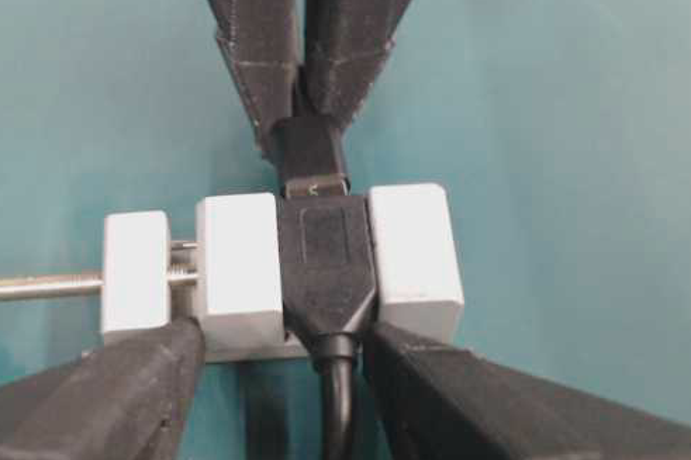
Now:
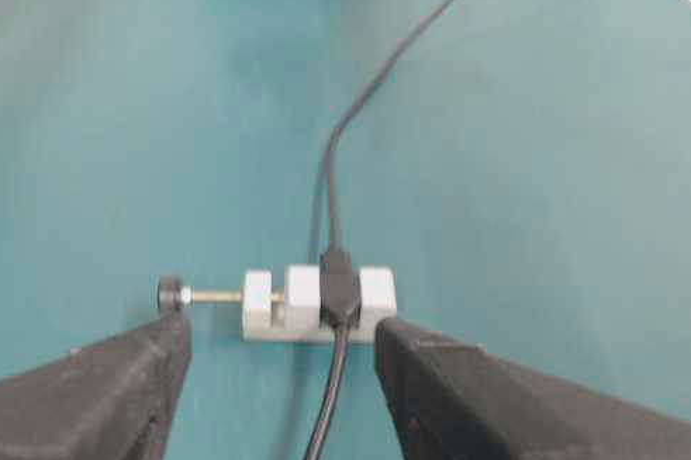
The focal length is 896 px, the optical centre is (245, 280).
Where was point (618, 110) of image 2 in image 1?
out of view
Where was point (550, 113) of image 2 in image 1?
out of view
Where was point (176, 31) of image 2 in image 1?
out of view
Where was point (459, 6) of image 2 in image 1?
out of view
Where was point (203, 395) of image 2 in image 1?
out of view
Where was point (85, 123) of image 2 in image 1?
out of view
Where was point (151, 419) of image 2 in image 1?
on the gripper
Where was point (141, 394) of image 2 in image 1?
on the gripper
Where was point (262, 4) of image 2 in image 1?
out of view
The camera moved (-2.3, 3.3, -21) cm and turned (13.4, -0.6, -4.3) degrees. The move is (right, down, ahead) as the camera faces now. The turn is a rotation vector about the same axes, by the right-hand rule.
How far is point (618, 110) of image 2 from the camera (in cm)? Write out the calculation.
Match in image 1: out of view, so can't triangulate
Estimated depth ≈ 50.5 cm
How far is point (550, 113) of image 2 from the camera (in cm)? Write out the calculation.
Match in image 1: out of view, so can't triangulate
Estimated depth ≈ 50.3 cm
